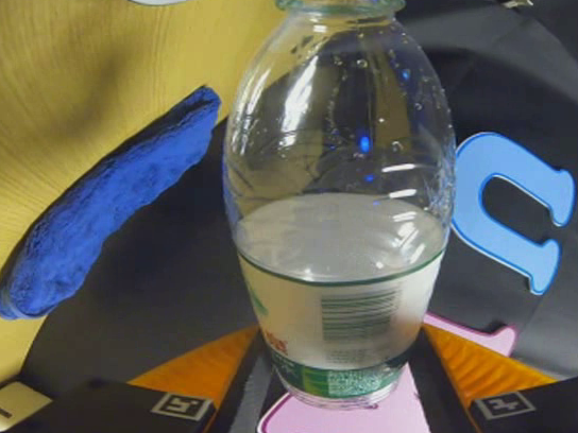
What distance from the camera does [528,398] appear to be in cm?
5.6

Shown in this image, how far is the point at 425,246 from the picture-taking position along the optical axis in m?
0.082

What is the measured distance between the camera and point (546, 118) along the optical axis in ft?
1.626

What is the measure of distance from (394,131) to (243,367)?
0.340 ft

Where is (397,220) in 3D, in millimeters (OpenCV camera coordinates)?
(27, 1, 78)

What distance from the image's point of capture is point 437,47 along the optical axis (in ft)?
1.677

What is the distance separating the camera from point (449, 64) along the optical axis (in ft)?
1.699

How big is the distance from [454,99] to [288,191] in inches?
24.32

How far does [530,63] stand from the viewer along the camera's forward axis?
0.459 m

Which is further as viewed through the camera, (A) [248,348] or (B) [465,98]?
(B) [465,98]

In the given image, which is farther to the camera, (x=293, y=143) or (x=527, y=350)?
(x=527, y=350)

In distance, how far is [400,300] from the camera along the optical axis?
8.7 cm

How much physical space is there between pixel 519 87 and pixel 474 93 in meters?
0.118

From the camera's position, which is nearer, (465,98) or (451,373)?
(451,373)

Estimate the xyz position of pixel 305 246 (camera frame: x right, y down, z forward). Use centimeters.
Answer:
(0.4, 0.9, 8.2)

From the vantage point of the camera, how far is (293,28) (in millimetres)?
71

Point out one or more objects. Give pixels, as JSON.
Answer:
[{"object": "water bottle", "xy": [339, 175]}]

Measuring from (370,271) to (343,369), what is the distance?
0.053 m
